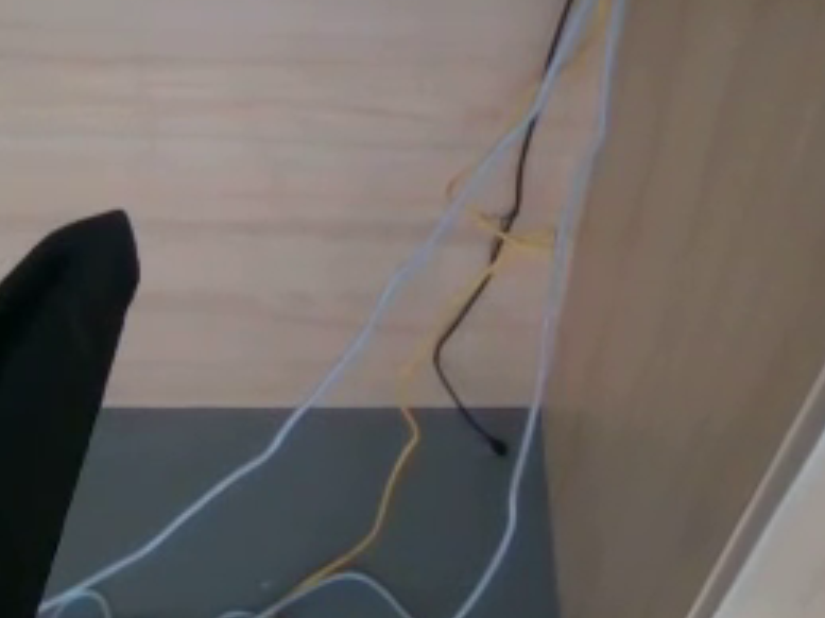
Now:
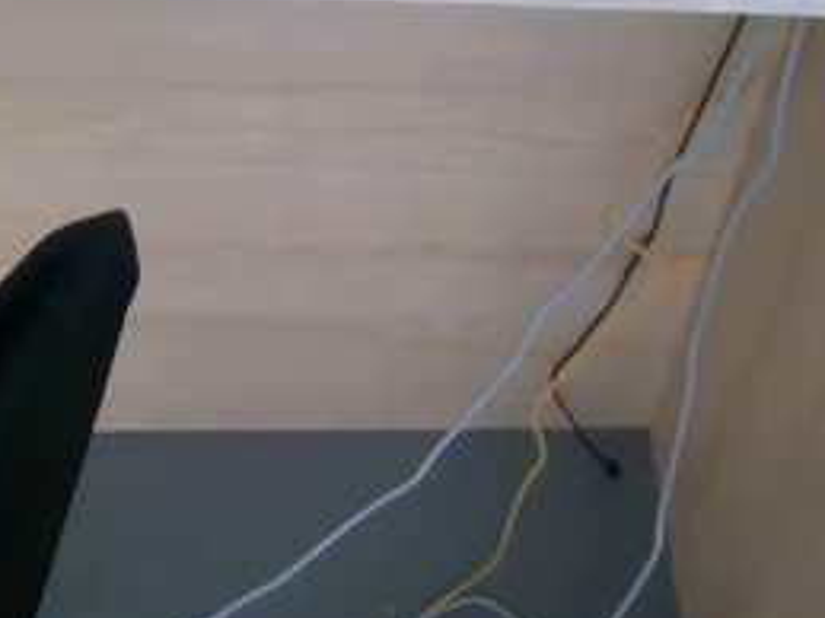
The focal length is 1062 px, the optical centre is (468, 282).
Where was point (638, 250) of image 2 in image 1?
[503, 225]
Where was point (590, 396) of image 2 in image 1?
[474, 375]
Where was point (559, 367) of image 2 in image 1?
[440, 345]
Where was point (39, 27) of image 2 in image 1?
out of view
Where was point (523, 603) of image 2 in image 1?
[399, 579]
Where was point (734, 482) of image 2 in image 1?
[589, 457]
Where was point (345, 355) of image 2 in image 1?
[226, 330]
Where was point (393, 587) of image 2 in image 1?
[270, 562]
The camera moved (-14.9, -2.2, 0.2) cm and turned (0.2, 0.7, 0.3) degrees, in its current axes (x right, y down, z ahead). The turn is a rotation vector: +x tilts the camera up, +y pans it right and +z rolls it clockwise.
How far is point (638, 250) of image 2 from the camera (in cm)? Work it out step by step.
Match in image 1: (503, 225)
Lens distortion: small
Corrected for the turn = (503, 225) rotated by (-0.2, -0.7, -0.3) degrees = (490, 229)
Disparity in x = 490 − 638 = -148 px
Pixels from centre = 490 − 468 = 22 px
Depth = (focal length × move right − pixels from centre × move ahead) / disparity = (1062 × (-14.9) − 22 × 0.2) / (-148) = (-15823.8 − 4.4) / (-148) = -15828.2 / (-148) = 106.9 cm
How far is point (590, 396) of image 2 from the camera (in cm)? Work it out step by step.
Match in image 1: (474, 375)
Lens distortion: small
Corrected for the turn = (474, 375) rotated by (-0.2, -0.7, -0.3) degrees = (462, 379)
Disparity in x = 462 − 590 = -128 px
Pixels from centre = 462 − 468 = -6 px
Depth = (focal length × move right − pixels from centre × move ahead) / disparity = (1062 × (-14.9) − (-6) × 0.2) / (-128) = (-15823.8 − (-1.2)) / (-128) = -15822.6 / (-128) = 123.6 cm
